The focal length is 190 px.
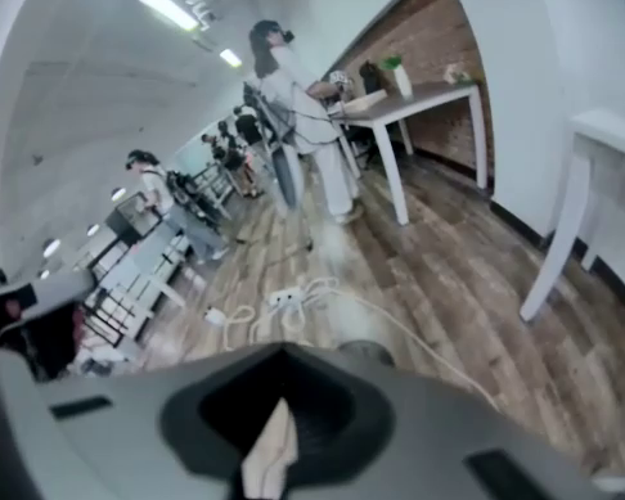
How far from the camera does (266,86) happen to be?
868 mm

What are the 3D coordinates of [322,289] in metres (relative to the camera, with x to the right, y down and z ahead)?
(0.063, 0.250, 1.203)

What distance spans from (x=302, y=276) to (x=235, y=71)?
608.4 cm

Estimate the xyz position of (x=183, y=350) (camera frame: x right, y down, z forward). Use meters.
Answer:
(-1.012, 0.822, 1.231)

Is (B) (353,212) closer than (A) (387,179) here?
Yes

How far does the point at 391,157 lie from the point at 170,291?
88.02 inches

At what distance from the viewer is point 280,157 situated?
43.44 inches

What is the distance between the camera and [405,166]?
1.96m

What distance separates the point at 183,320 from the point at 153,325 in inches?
24.52

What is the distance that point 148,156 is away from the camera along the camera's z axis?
148.1 cm

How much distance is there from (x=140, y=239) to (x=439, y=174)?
3166mm

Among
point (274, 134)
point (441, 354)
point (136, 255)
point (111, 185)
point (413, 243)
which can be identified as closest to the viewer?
point (441, 354)

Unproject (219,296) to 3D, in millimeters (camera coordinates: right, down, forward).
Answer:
(-845, 431, 1604)

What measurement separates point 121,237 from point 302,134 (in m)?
2.33

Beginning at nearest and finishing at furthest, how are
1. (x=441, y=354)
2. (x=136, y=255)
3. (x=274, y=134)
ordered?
(x=441, y=354) < (x=274, y=134) < (x=136, y=255)

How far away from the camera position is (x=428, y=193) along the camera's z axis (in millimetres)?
1461

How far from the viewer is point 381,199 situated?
66.60 inches

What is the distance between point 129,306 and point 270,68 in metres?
3.02

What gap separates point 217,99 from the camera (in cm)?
431.2

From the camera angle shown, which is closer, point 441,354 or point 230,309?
point 441,354

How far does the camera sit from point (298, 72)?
33.76 inches

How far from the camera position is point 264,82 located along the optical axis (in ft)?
2.81
